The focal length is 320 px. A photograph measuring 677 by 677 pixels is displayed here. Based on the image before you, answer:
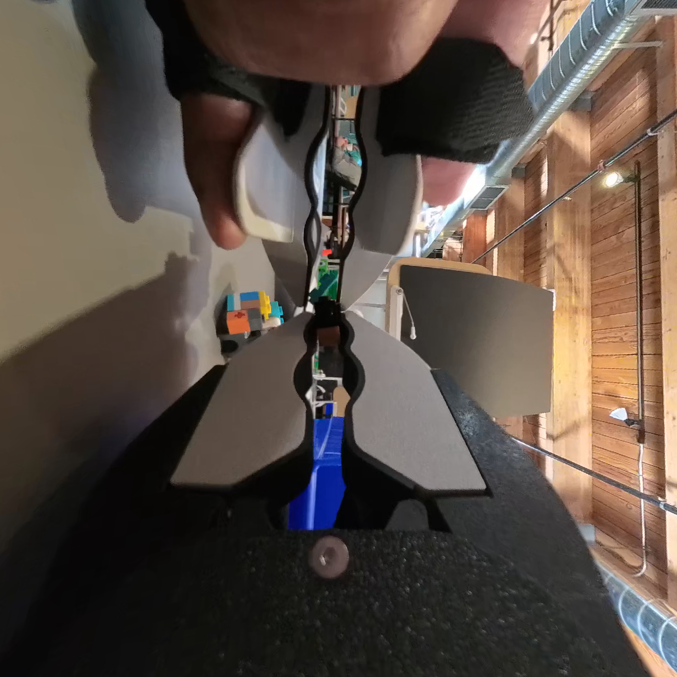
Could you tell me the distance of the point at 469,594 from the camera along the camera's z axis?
4.7 cm

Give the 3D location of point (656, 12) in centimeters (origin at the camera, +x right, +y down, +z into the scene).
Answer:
(195.7, -201.5, 199.1)

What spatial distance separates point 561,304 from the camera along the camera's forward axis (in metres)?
3.346

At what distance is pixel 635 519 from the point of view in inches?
110.45

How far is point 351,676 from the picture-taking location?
4.0cm

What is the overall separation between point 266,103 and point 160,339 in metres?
0.080

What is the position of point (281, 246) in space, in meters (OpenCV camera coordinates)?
(-0.023, -0.037, 0.127)

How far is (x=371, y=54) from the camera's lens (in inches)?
2.06

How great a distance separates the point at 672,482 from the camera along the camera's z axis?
2134 mm

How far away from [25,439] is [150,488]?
2.7cm

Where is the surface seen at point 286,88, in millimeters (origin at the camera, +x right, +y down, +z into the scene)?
(-15, -74, 93)

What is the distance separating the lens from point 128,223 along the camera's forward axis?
8.8 centimetres

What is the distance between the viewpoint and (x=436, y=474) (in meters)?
0.068

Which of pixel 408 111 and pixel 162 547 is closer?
pixel 162 547

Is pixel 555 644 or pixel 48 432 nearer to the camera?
pixel 555 644

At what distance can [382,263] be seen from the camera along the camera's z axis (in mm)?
130

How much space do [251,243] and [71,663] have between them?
0.197 meters

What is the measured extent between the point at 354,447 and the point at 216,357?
0.108 metres

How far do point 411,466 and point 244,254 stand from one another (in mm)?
161

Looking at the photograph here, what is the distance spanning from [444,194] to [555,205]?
419.4 cm
